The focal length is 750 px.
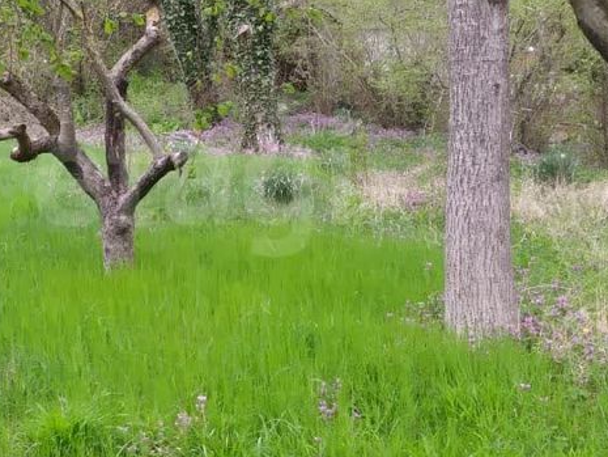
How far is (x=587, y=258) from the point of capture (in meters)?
7.31

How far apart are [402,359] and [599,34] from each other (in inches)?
111

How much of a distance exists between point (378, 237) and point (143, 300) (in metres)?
3.53

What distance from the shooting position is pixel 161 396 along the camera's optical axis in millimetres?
3632

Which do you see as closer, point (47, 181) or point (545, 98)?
point (47, 181)

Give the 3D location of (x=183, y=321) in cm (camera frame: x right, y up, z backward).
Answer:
(-75, -58, -467)

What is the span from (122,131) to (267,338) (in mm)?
2632

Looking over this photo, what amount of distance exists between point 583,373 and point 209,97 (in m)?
8.57

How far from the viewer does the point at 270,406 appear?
3662 millimetres

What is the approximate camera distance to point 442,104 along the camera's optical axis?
1847 cm

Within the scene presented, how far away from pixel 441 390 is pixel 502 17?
7.86ft

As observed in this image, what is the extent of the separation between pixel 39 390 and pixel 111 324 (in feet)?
2.91

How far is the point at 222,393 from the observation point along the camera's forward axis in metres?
3.76

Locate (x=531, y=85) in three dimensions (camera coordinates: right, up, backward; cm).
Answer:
(453, 290, -1592)

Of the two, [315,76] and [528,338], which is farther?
[315,76]

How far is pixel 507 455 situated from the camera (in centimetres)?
335

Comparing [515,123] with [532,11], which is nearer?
[532,11]

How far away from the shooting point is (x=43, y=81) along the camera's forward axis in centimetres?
1540

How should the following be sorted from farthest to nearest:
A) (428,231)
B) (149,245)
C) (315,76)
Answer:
(315,76), (428,231), (149,245)

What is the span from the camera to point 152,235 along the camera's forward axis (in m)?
7.48

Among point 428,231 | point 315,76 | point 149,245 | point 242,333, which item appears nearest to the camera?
point 242,333

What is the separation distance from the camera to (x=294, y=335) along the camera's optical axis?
4478 mm

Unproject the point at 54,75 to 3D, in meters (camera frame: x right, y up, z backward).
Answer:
(-2.06, 1.26, -5.96)
